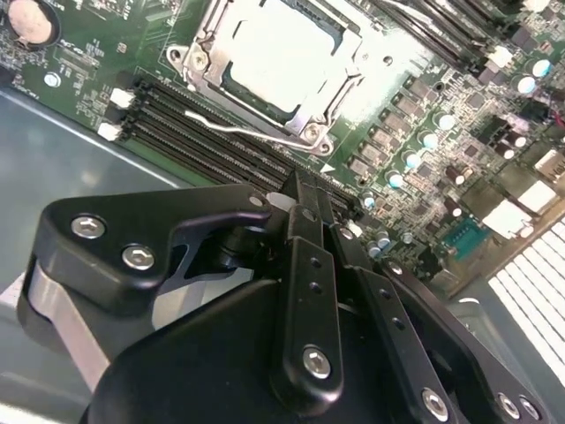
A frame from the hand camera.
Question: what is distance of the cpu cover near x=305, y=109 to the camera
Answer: It's 18.6 cm away.

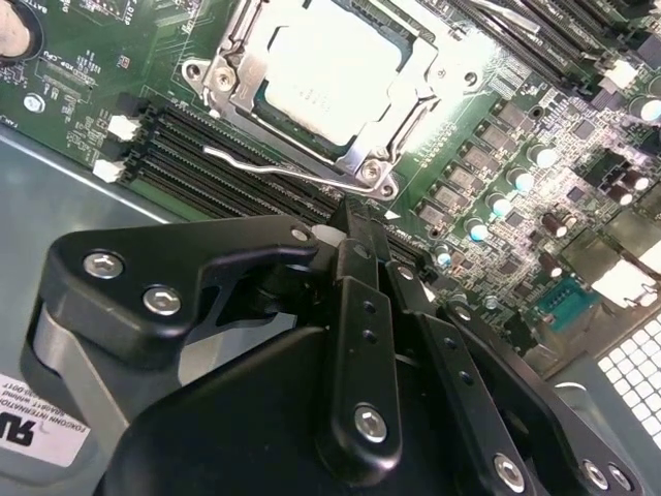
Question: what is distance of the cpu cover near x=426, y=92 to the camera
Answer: It's 16.1 cm away.

